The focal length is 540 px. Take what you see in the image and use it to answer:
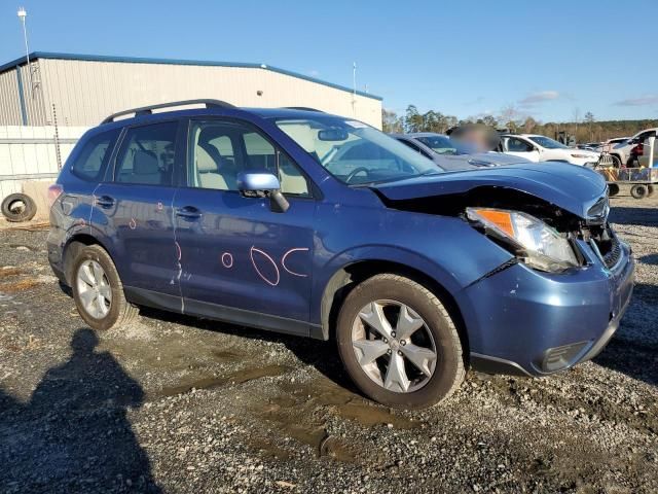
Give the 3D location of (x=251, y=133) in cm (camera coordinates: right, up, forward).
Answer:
(-56, 82, 390)

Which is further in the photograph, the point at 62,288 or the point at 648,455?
the point at 62,288

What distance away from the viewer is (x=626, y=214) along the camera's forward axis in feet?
38.4

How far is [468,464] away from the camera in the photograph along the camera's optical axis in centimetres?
271

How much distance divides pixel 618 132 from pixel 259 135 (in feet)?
209

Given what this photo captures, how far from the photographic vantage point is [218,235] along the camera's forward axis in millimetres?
3779

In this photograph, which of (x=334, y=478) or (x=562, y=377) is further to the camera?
(x=562, y=377)

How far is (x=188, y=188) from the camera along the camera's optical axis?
4.05 m

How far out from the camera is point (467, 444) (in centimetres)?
289

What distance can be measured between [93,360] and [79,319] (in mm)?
1206

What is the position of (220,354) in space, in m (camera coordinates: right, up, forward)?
(-0.86, -0.85, 4.26)

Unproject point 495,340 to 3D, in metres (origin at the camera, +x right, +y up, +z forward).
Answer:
(0.88, -0.49, 2.87)

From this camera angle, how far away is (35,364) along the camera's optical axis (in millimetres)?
4152

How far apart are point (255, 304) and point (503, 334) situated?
167 cm

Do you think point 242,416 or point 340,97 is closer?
point 242,416

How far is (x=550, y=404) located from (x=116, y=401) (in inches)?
107

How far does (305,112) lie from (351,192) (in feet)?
4.45

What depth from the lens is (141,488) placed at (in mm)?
2598

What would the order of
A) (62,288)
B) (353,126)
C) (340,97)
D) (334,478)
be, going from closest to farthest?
(334,478), (353,126), (62,288), (340,97)

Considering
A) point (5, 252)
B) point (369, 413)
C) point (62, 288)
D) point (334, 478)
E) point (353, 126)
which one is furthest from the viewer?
point (5, 252)

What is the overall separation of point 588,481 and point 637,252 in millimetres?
5770

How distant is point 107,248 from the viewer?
466 cm

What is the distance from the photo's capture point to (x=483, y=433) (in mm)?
2982
